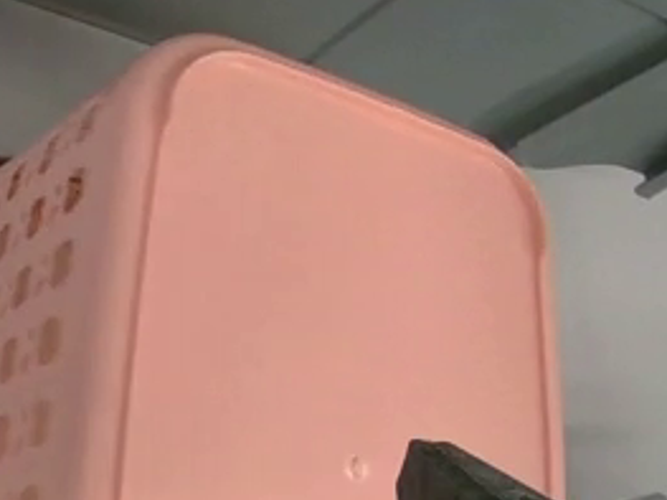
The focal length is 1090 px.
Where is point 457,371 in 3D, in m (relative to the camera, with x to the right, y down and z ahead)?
(0.033, 0.034, 0.317)

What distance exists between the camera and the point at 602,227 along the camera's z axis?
0.68m

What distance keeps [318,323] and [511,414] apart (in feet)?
0.23

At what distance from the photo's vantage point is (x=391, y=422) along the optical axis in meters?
0.30

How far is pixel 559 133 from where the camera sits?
0.58m

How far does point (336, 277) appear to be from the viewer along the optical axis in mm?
299

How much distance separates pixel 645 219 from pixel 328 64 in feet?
0.85

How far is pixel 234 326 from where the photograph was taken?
10.76 inches

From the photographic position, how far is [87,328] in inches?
10.02

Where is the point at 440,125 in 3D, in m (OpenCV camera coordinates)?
(0.030, -0.037, 0.345)

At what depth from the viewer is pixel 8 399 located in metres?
0.28

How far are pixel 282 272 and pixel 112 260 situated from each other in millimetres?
49

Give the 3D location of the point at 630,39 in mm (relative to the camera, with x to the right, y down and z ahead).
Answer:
(123, -89, 515)

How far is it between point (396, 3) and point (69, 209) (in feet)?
0.79

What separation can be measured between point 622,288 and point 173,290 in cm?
45.2

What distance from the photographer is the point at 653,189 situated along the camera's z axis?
0.63 m

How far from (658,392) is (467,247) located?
1.201ft

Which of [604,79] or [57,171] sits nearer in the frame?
[57,171]

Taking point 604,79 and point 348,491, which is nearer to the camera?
point 348,491

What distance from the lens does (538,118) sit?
1.893 ft
